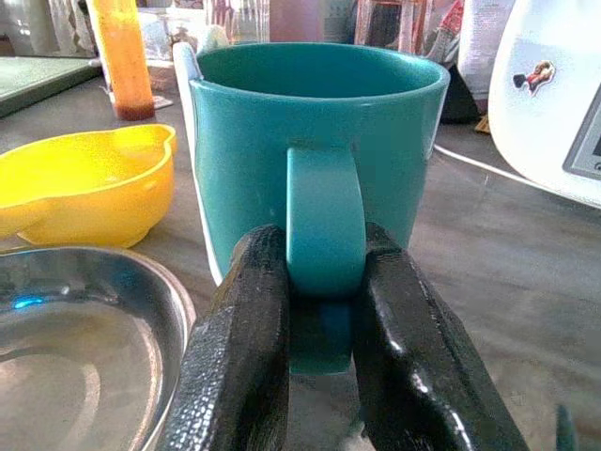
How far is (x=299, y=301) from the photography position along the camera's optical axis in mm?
76

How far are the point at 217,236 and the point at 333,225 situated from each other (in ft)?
0.19

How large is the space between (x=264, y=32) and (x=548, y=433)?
504 mm

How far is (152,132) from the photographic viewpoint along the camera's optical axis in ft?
0.92

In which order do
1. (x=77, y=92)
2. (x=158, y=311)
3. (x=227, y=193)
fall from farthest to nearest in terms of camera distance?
(x=77, y=92)
(x=158, y=311)
(x=227, y=193)

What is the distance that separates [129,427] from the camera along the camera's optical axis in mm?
140

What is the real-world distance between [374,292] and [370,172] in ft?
0.12

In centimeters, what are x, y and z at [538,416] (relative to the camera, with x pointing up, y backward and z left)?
(-7.4, -14.4, -9.0)

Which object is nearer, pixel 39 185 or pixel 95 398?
pixel 95 398

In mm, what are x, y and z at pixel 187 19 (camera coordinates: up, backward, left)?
(296, -554, 167)

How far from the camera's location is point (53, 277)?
0.623 ft

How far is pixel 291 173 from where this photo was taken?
0.265 ft

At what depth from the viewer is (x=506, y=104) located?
310 millimetres

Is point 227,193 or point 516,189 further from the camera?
point 516,189

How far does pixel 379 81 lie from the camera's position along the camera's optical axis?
155 mm

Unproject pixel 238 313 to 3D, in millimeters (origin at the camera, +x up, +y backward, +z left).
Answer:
(-15, -62, 10)

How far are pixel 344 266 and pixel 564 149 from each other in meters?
0.28

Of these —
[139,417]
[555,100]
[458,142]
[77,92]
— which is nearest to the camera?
[139,417]

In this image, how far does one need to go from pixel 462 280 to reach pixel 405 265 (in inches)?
6.45

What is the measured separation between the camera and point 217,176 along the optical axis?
4.08 inches

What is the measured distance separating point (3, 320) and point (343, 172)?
0.19 meters

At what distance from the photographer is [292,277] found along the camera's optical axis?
0.238 feet

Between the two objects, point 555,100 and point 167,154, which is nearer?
point 167,154
